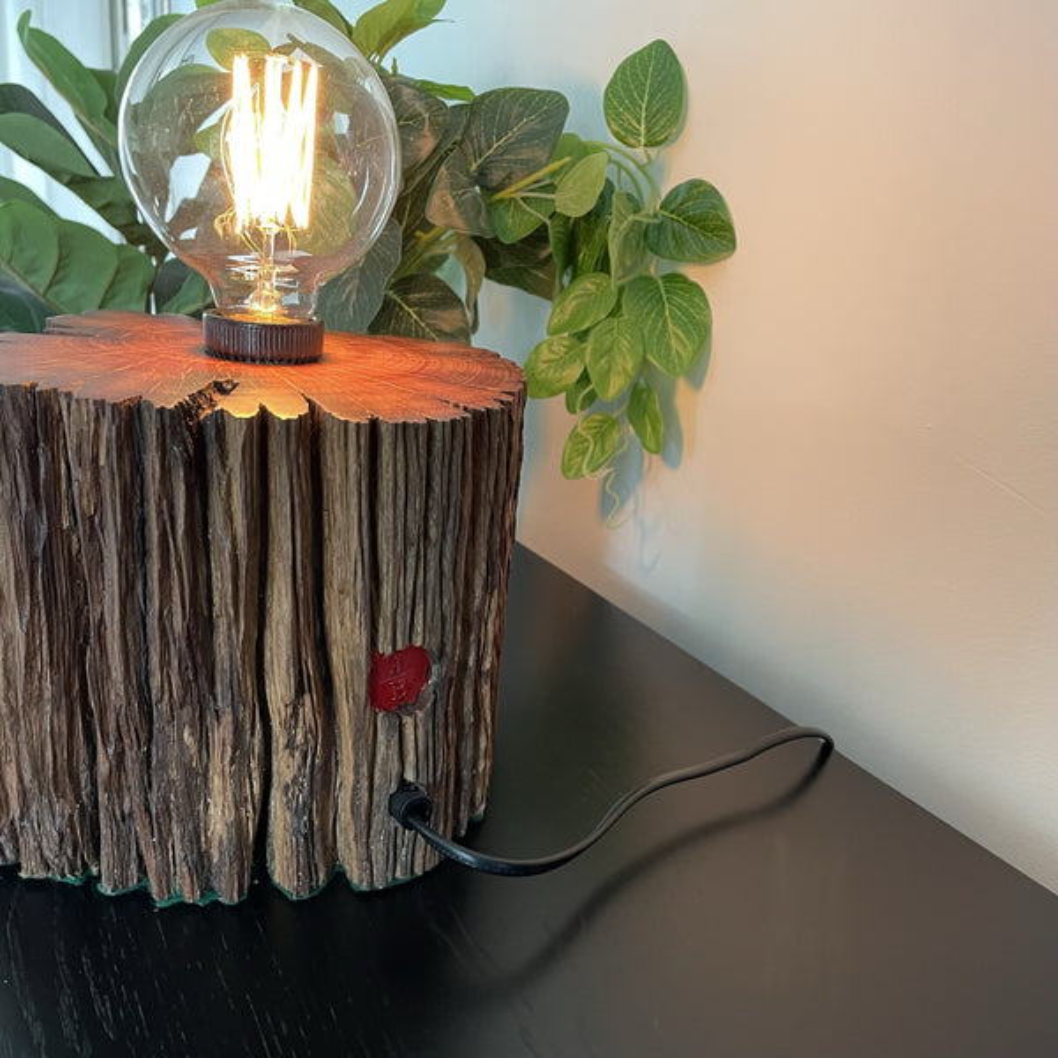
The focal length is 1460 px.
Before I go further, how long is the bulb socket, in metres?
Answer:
approx. 0.042 m
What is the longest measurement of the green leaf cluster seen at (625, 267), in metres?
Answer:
approx. 0.189 m
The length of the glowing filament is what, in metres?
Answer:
approx. 0.066 m
